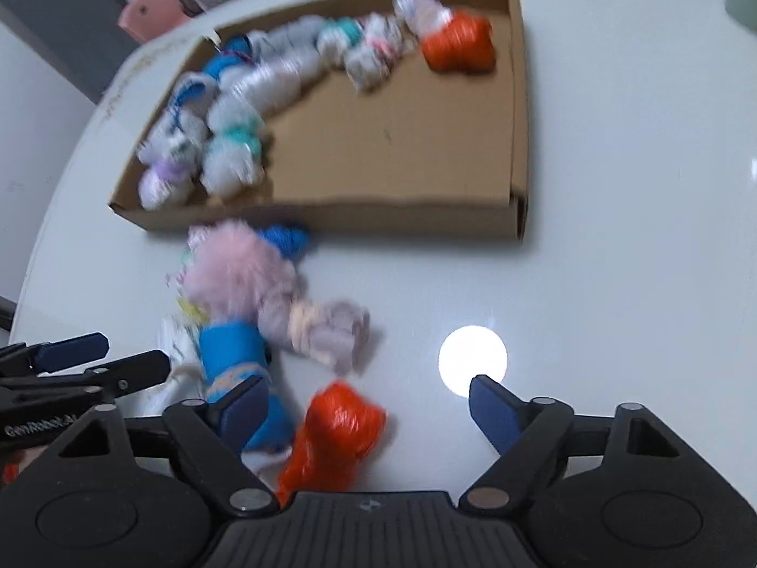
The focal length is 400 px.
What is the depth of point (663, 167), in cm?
17.4
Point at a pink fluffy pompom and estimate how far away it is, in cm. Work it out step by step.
Pixel: (238, 268)
Endpoints: (204, 311), (269, 243)
Size in the image = √((269 - 204)² + (311 - 243)²) = 94 px
Real size ≈ 5.5 cm
Distance from the camera = focal length · real size / size in the image = 400 · 5.5 / 94 = 23.4 cm
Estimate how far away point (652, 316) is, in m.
0.159
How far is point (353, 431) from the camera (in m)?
0.170
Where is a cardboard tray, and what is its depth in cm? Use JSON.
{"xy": [430, 153], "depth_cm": 22.9}
